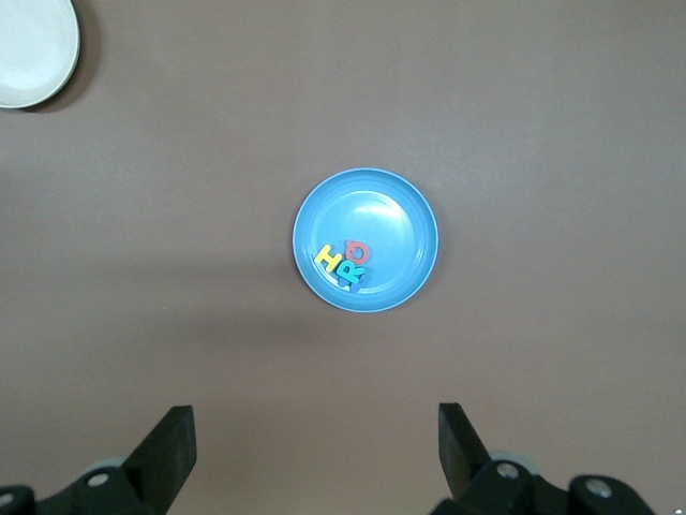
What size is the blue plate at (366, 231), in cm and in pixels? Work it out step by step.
Actual size ~ 19.7 cm
Edges: (293, 240), (437, 240)
Size in the image = 437 - 293 = 144 px
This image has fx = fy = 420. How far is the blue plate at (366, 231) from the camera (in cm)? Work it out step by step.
Depth = focal length * actual size / size in the image = 420 * 19.7 / 144 = 57.5 cm
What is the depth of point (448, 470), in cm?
13.5
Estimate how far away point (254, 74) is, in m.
0.568
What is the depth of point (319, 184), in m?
0.582
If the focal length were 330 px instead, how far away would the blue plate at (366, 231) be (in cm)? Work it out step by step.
Depth = focal length * actual size / size in the image = 330 * 19.7 / 144 = 45.1 cm
